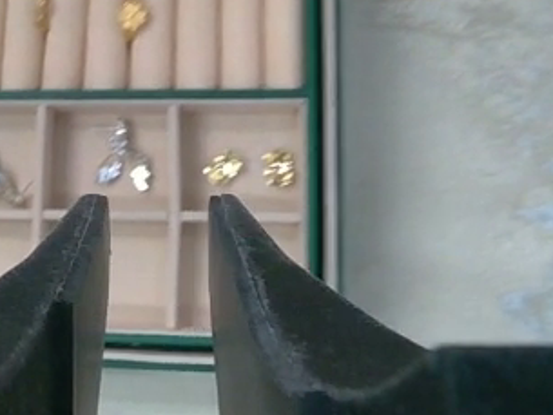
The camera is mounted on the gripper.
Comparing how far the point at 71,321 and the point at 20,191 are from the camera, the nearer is the point at 71,321.
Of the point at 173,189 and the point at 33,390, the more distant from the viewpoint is the point at 173,189.
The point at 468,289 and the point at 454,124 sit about 7 cm from each other.
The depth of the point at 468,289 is 33 cm.
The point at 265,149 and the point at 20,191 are 9 cm apart.
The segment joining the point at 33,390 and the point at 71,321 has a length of 2 cm.
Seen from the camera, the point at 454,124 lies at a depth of 34 cm.
